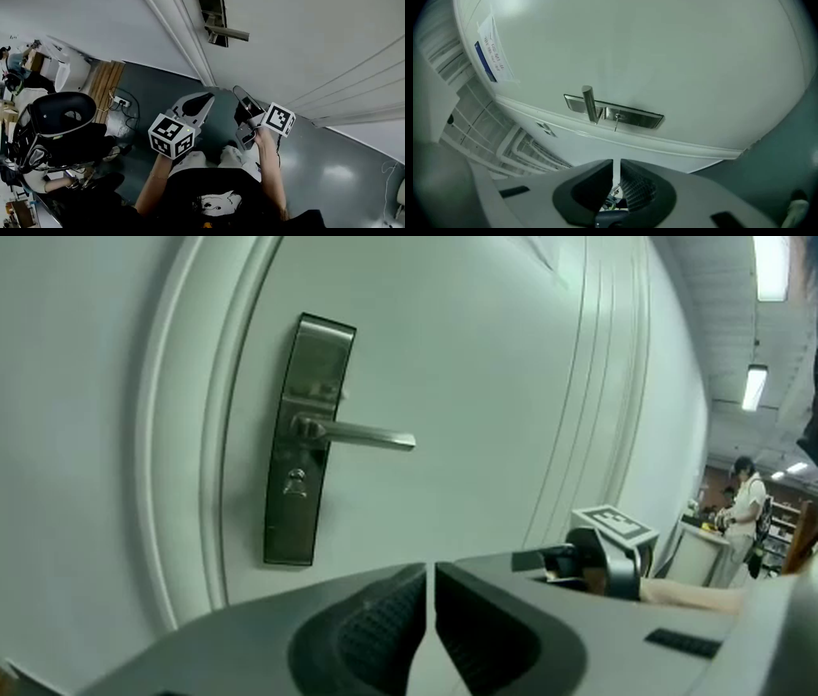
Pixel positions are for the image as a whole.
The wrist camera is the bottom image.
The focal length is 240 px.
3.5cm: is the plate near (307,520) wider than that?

yes

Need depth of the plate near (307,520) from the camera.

The plate near (307,520) sits about 28.5cm away.

